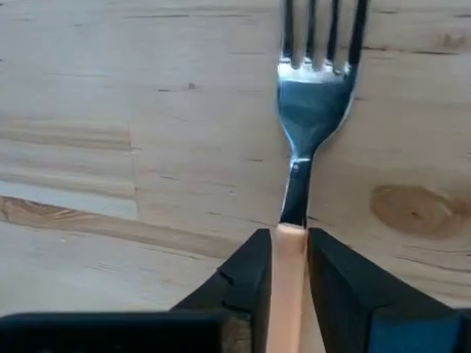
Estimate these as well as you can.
camera view, up or down, to get the fingers pointed at the fork at <315, 93>
Answer:
Up.
L/R offset to the fork at <315, 93> from the tips? (in centimetres)
Answer:
0.6cm right.
Ignoring left-right and up-down, how far ahead of the fingers along the gripper's pointing direction is the fork at <315, 93>? (in centimetres)
Answer:
1.0cm.
